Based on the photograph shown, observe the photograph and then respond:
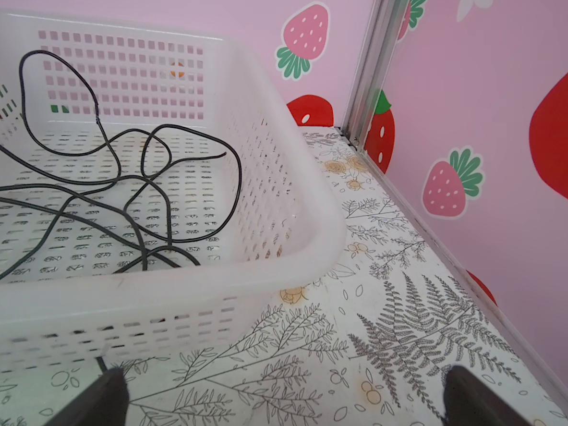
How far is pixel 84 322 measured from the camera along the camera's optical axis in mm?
106

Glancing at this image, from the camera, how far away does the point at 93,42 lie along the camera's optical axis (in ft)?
1.075

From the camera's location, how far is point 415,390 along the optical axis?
20.7 centimetres

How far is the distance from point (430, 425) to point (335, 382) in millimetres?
58

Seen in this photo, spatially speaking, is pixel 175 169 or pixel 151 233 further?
pixel 175 169

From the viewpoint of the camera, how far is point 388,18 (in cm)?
42.9

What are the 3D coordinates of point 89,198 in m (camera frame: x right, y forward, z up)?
(-0.168, 0.279, 0.012)

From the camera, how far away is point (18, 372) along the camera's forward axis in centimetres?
17.6

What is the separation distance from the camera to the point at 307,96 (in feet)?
1.618

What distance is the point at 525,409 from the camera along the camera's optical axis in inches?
8.25

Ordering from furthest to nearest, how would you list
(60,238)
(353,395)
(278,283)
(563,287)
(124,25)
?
(124,25), (563,287), (60,238), (353,395), (278,283)

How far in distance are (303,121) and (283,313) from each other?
35.3cm

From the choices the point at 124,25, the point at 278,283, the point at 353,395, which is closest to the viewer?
the point at 278,283

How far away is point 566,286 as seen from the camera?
261 millimetres

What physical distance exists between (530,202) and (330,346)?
8.57 inches

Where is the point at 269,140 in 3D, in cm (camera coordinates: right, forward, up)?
(-1.0, 22.5, 4.8)

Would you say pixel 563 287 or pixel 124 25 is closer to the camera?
pixel 563 287

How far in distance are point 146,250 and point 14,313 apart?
142 millimetres

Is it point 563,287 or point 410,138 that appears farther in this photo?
point 410,138

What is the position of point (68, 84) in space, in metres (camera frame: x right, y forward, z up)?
(-0.226, 0.337, 0.127)

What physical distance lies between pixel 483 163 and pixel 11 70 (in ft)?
1.549

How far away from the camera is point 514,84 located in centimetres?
28.9

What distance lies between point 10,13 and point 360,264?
0.394m
